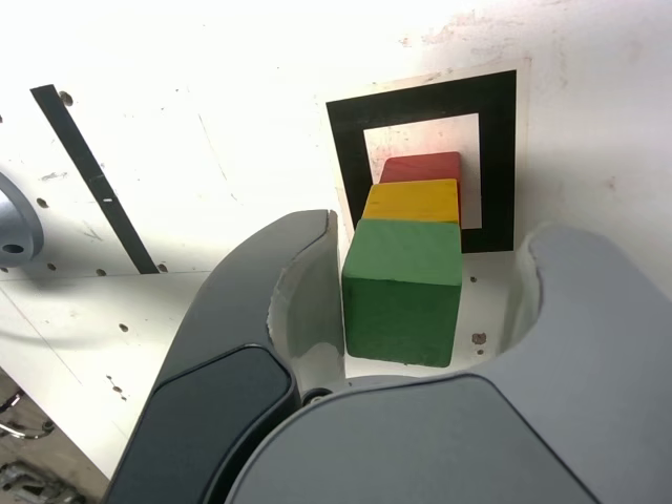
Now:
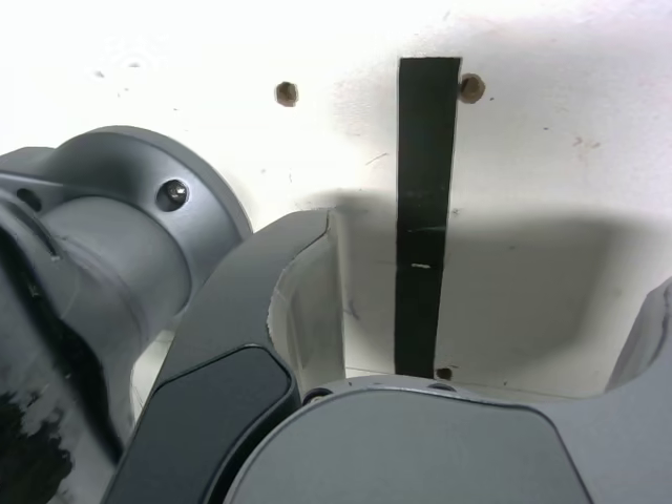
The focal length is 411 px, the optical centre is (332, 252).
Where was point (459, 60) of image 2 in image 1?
[52, 85]
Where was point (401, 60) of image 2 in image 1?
[31, 90]
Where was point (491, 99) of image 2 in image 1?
[77, 102]
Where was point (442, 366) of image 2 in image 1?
[158, 264]
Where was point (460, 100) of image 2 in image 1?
[66, 105]
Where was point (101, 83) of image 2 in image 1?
out of view
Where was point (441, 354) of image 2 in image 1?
[152, 255]
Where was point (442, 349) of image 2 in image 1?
[151, 252]
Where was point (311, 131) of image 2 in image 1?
[17, 135]
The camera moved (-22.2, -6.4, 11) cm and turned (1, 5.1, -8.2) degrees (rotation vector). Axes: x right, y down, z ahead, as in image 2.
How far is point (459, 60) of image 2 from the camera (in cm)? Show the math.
In image 1: (52, 85)
Lens distortion: small
Corrected for the turn = (52, 85) rotated by (-1, -5.1, 8.2) degrees = (26, 40)
Shift in x = 26 − 459 = -433 px
Pixels from centre = 26 − 332 = -306 px
Depth = (focal length × move right − pixels from centre × move ahead) ÷ shift = (411 × (-22.2) − (-306) × 11) ÷ (-433) = (-9124.2 − (-3366)) ÷ (-433) = -5758.2 ÷ (-433) = 13.3 cm
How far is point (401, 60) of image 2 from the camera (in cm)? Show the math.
In image 1: (31, 90)
Lens distortion: small
Corrected for the turn = (31, 90) rotated by (-1, -5.1, 8.2) degrees = (2, 41)
Shift in x = 2 − 401 = -399 px
Pixels from centre = 2 − 332 = -330 px
Depth = (focal length × move right − pixels from centre × move ahead) ÷ shift = (411 × (-22.2) − (-330) × 11) ÷ (-399) = (-9124.2 − (-3630)) ÷ (-399) = -5494.2 ÷ (-399) = 13.8 cm
